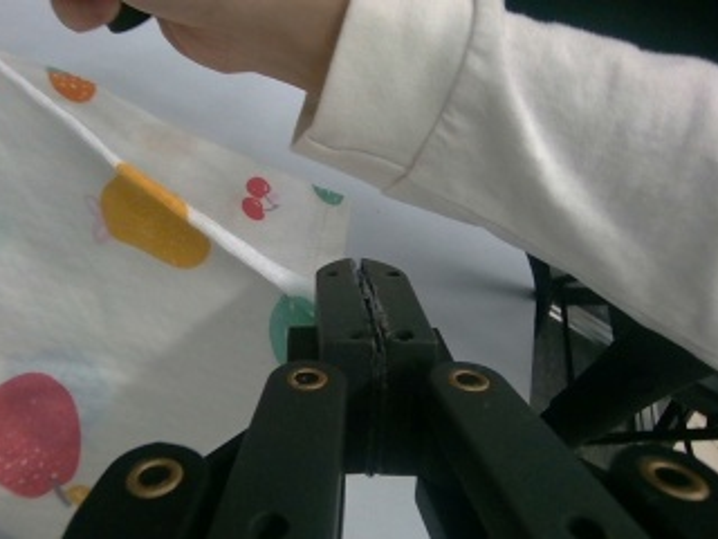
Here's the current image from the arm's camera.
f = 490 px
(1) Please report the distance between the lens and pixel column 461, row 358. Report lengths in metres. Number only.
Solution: 0.285
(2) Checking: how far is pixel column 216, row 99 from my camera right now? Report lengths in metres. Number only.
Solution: 0.321
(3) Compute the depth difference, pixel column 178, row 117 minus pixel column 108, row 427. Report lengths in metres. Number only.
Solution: 0.118
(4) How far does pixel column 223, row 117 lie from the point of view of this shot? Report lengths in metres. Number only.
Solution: 0.314
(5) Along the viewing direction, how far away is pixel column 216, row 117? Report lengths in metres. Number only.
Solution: 0.311
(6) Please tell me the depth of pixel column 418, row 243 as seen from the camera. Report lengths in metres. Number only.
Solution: 0.326
